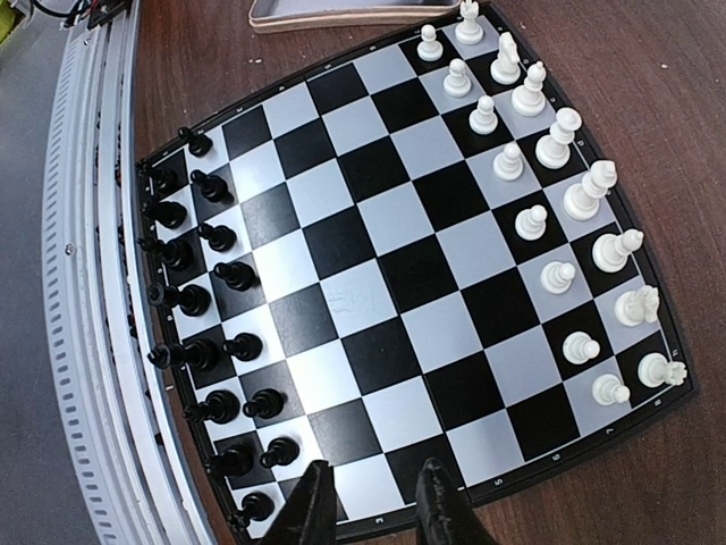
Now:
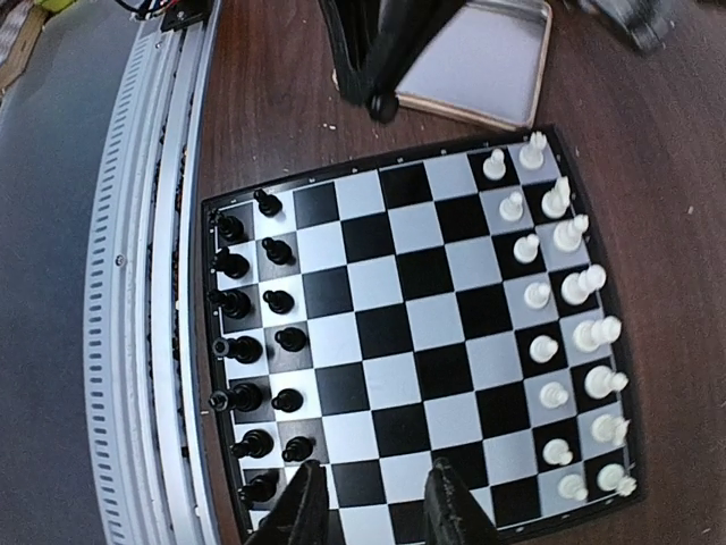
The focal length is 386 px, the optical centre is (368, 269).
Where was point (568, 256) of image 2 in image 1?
[535, 118]
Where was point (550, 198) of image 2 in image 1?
[498, 62]
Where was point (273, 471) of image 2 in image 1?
[246, 438]
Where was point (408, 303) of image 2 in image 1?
[361, 205]
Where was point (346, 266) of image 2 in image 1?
[285, 182]
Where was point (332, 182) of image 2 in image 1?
[260, 105]
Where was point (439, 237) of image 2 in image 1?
[382, 129]
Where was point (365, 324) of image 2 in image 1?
[316, 239]
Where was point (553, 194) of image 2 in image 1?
[499, 57]
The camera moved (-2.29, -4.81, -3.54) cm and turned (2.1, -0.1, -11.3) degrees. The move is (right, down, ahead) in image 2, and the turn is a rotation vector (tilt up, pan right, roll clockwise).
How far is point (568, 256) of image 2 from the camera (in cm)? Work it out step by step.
Same point in image 1: (535, 118)
Lens distortion: too large to triangulate
Depth ~ 23.1 cm
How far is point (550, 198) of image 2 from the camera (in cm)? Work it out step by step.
Same point in image 1: (498, 62)
Lens distortion: too large to triangulate
Depth ~ 23.0 cm
